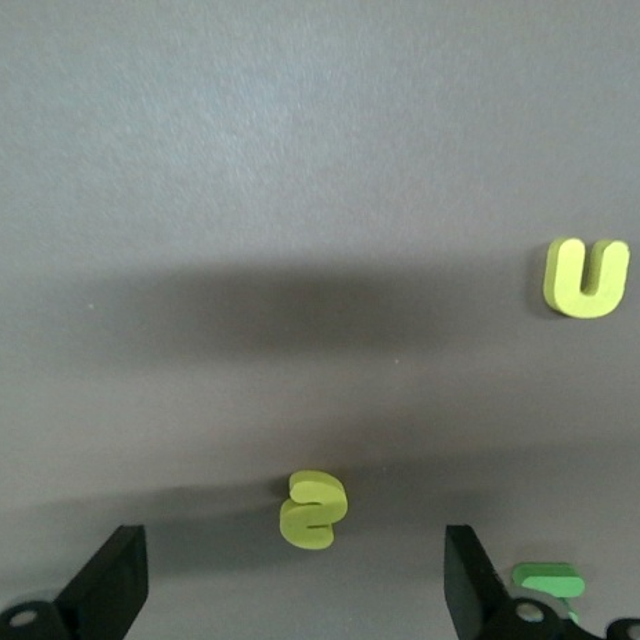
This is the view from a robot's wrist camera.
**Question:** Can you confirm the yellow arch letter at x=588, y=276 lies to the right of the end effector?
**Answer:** yes

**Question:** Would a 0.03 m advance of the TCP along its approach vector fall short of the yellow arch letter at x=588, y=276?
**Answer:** no

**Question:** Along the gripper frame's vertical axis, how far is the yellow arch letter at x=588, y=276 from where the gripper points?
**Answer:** up 0.081 m

